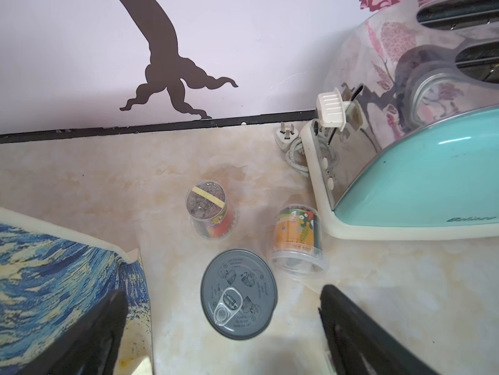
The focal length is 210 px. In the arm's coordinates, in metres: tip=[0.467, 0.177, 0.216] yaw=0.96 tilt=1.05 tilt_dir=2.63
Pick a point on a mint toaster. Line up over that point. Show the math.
Mint toaster: at (433, 181)
Going straight down, the gripper lands at: (247, 317)
Offset right in the picture ~ 0.170 m
Offset up in the picture ~ 0.092 m
Picture right, in the arm's axes = (cos(yaw), sin(yaw)) = (cos(0.96), sin(0.96)) = (0.574, 0.819)
Picture up, in the arm's axes = (-sin(yaw), cos(yaw)) = (-0.819, 0.574)
Move = offset right * picture right + offset up * picture up = 0.170 * (0.574, 0.819) + 0.092 * (-0.819, 0.574) = (0.022, 0.192) m
Target = tip + move = (0.467, 0.177) + (0.022, 0.192) = (0.489, 0.369) m
Distance to move = sqrt(0.022**2 + 0.192**2) = 0.193 m
Lined up before the move (within 0.02 m)? 0.193 >= 0.02, so no
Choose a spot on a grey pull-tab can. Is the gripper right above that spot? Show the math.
Grey pull-tab can: at (239, 293)
Going straight down, the gripper lands at: (247, 317)
Offset right in the picture ~ -0.006 m
Offset up in the picture ~ 0.018 m
Picture right, in the arm's axes = (cos(yaw), sin(yaw)) = (cos(0.96), sin(0.96)) = (0.574, 0.819)
Picture up, in the arm's axes = (-sin(yaw), cos(yaw)) = (-0.819, 0.574)
Move = offset right * picture right + offset up * picture up = -0.006 * (0.574, 0.819) + 0.018 * (-0.819, 0.574) = (-0.018, 0.005) m
Target = tip + move = (0.467, 0.177) + (-0.018, 0.005) = (0.449, 0.182) m
Distance to move = sqrt((-0.018)**2 + 0.005**2) = 0.019 m
Lined up (within 0.02 m)? 0.019 < 0.02, so yes
